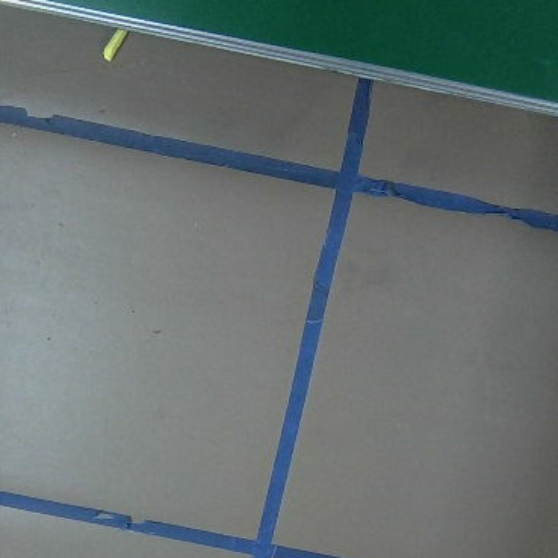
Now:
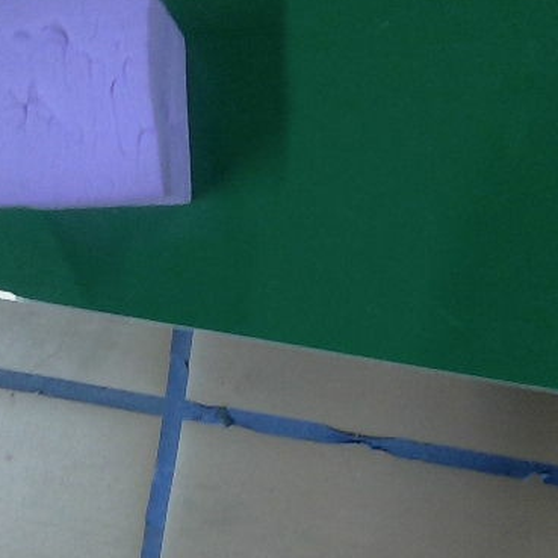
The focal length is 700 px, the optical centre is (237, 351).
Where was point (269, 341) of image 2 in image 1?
[487, 83]
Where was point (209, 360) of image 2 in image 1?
[380, 138]
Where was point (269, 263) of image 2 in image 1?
[491, 18]
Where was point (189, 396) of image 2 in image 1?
[361, 171]
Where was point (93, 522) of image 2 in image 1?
[267, 283]
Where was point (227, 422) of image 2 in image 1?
[391, 195]
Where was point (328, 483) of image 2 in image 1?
[473, 248]
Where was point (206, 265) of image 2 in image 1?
[439, 17]
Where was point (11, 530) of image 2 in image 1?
[194, 289]
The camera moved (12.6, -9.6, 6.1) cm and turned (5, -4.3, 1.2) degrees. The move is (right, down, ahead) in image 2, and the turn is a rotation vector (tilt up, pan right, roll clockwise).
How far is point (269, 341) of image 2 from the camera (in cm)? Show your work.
Same point in image 1: (487, 83)
Lens distortion: small
Without the rotation = (487, 83) rotated by (-5, 4.3, -1.2) degrees = (534, 139)
Parallax in x = 534 - 269 = 265 px
Pixels from centre = 534 - 237 = 297 px
Depth = (focal length * move right - pixels from centre * move ahead) / parallax = (700 * 12.6 - 297 * 6.1) / 265 = (8820 - 1811.7) / 265 = 7008.3 / 265 = 26.4 cm
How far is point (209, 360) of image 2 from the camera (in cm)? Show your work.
Same point in image 1: (380, 138)
Lens distortion: small
Without the rotation = (380, 138) rotated by (-5, 4.3, -1.2) degrees = (428, 197)
Parallax in x = 428 - 209 = 219 px
Pixels from centre = 428 - 237 = 191 px
Depth = (focal length * move right - pixels from centre * move ahead) / parallax = (700 * 12.6 - 191 * 6.1) / 219 = (8820 - 1165.1) / 219 = 7654.9 / 219 = 35.0 cm
